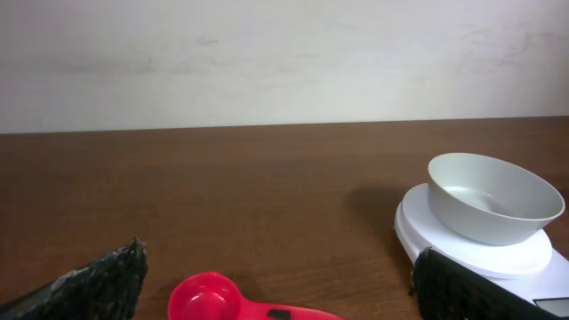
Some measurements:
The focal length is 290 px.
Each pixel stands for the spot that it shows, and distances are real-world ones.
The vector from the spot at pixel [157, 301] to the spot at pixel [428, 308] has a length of 25.7 cm.
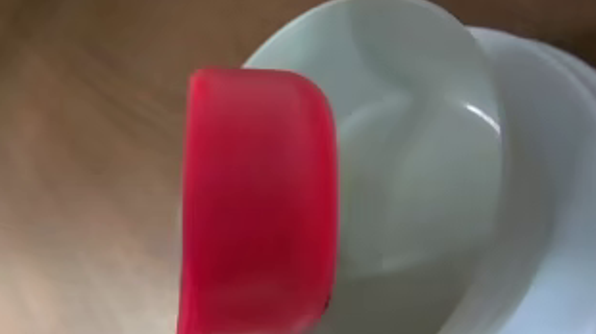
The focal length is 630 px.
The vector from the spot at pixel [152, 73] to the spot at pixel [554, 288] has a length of 33.8 cm.
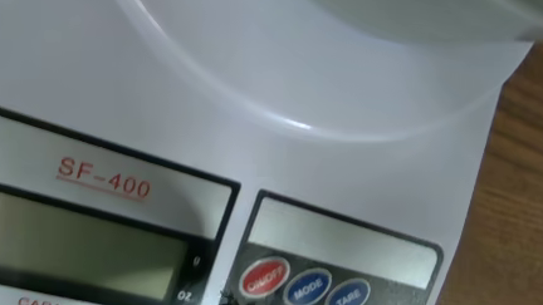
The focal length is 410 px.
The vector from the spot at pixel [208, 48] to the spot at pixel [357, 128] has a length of 4.4 cm.
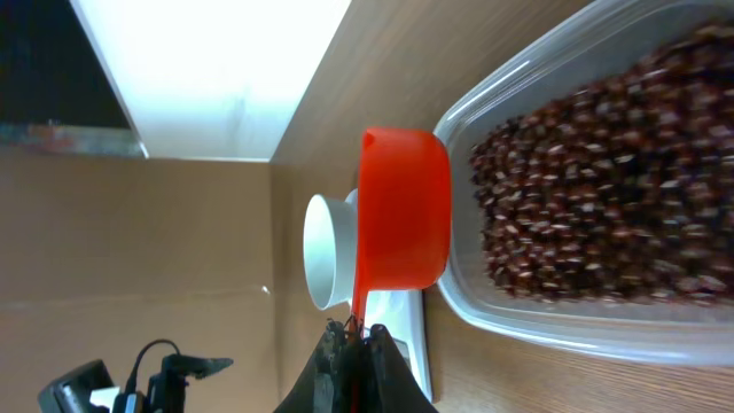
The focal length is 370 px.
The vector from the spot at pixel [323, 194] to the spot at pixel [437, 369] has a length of 39.7 cm.
